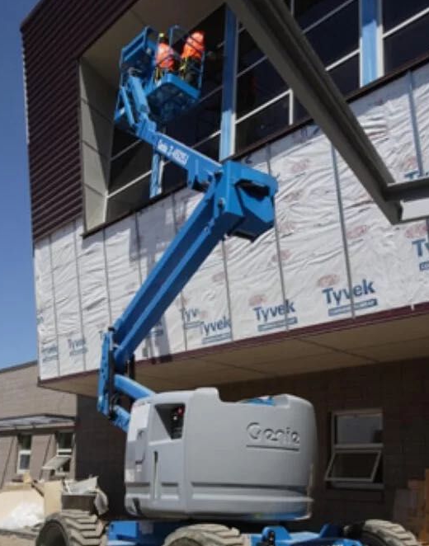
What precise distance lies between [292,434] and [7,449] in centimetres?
1982

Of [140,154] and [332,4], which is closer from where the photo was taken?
[332,4]

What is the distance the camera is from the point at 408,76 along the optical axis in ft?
30.4

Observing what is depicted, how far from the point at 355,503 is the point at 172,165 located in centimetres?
829

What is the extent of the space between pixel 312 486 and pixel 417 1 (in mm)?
8184

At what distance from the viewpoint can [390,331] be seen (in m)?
9.79

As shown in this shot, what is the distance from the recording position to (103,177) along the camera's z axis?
1680 centimetres

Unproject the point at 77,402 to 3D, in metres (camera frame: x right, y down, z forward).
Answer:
(-4.16, 3.93, 20.16)

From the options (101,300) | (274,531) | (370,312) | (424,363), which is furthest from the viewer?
(101,300)

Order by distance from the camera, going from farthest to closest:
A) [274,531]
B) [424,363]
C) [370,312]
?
[424,363] > [370,312] > [274,531]

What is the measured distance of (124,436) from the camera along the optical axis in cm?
1793

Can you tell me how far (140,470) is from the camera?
6.95m

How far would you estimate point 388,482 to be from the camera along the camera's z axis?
11052 mm

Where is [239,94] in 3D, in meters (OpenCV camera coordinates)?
(0.53, -3.72, 13.95)

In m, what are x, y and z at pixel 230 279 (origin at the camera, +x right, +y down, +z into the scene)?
(0.29, 0.11, 11.78)

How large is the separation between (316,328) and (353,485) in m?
3.47

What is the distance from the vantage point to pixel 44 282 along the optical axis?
16802 mm

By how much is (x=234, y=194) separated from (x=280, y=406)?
2.86 m

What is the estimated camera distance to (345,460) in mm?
12232

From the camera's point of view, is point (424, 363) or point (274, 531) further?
point (424, 363)

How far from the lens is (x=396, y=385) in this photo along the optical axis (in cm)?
1138

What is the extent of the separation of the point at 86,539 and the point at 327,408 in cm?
629

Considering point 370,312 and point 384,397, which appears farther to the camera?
point 384,397
